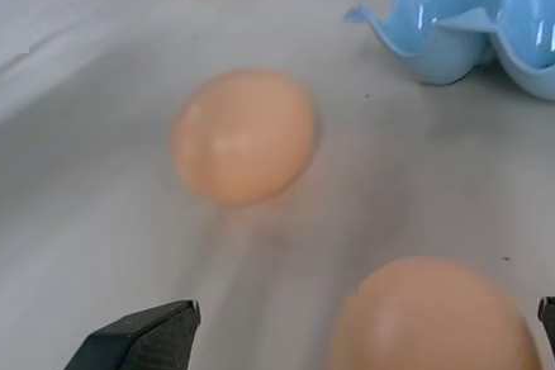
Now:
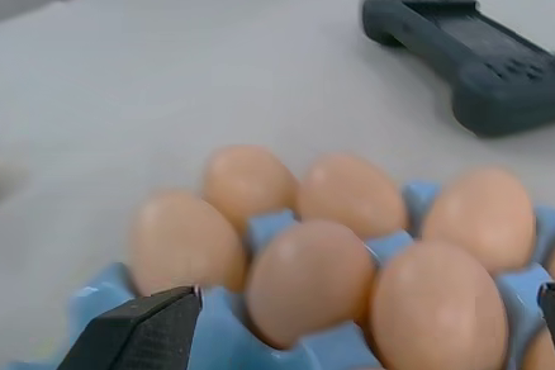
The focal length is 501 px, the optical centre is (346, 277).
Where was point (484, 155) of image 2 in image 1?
out of view
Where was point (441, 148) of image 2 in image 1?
out of view
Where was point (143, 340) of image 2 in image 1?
on the gripper
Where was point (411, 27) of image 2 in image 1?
out of view
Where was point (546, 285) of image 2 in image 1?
on the gripper
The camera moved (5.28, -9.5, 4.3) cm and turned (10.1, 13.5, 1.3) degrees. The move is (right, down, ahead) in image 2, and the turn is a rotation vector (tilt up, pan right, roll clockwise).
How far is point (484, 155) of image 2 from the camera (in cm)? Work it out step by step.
In image 1: out of view, so can't triangulate
Estimated depth ~ 30.1 cm
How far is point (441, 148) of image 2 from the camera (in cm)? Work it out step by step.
In image 1: out of view, so can't triangulate
Estimated depth ~ 30.3 cm
